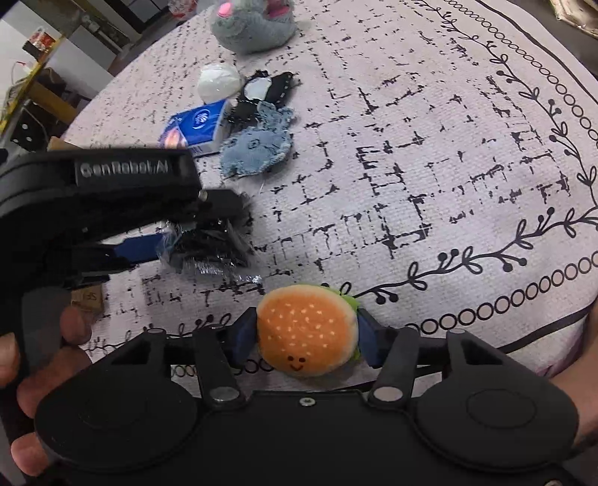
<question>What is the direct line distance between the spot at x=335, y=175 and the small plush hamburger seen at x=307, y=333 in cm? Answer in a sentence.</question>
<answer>The direct distance between the spot at x=335, y=175 and the small plush hamburger seen at x=307, y=333 works out to 10.4 cm.</answer>
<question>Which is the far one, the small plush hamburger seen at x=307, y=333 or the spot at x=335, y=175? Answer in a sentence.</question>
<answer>When the small plush hamburger seen at x=307, y=333 and the spot at x=335, y=175 are compared by camera distance, the farther is the spot at x=335, y=175.</answer>
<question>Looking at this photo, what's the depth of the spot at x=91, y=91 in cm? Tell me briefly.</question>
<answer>The spot at x=91, y=91 sits 115.9 cm from the camera.</answer>
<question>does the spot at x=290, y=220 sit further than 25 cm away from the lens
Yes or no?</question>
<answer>No.</answer>
